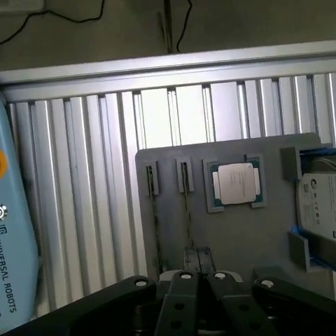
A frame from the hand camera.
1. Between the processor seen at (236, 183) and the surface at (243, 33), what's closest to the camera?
The nearer one is the processor seen at (236, 183).
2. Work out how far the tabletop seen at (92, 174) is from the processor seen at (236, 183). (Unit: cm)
Roughly 16.3cm in a straight line.
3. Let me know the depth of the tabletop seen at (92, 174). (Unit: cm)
I'd say 31.9cm.
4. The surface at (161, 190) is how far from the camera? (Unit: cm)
That's 30.6cm.
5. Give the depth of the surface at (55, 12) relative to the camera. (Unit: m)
Depth: 1.223m.
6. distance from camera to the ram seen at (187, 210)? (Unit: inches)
Around 11.9in.
